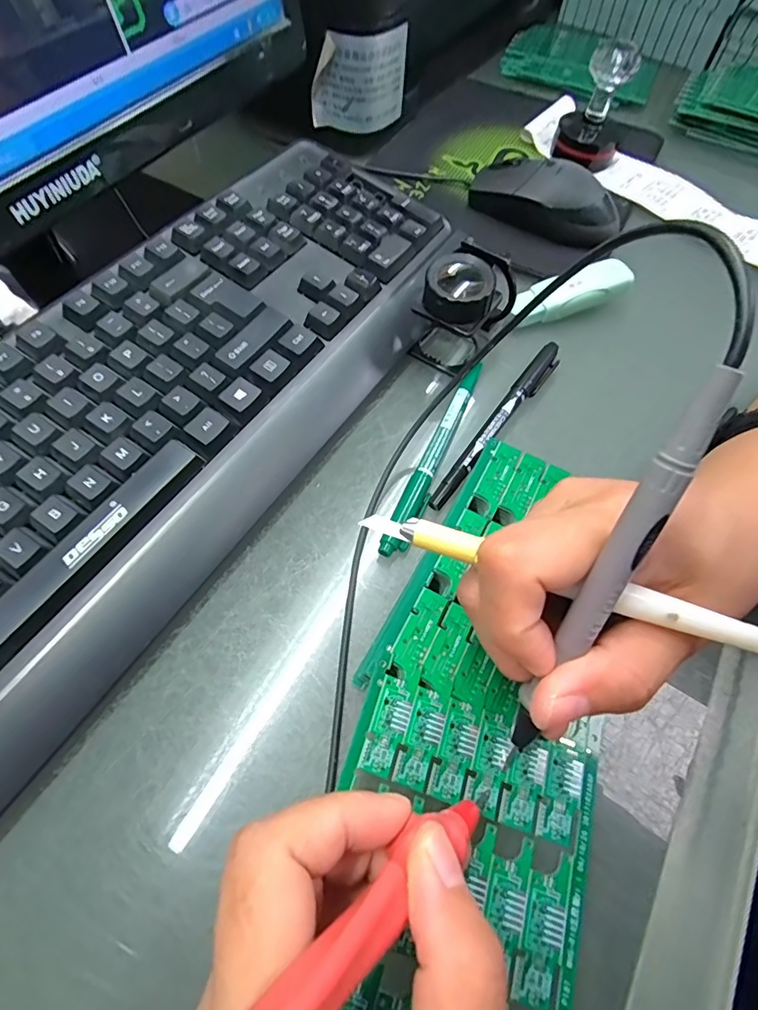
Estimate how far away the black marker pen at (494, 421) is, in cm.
28.2
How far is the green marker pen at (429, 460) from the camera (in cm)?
26.8
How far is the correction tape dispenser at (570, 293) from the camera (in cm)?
32.6
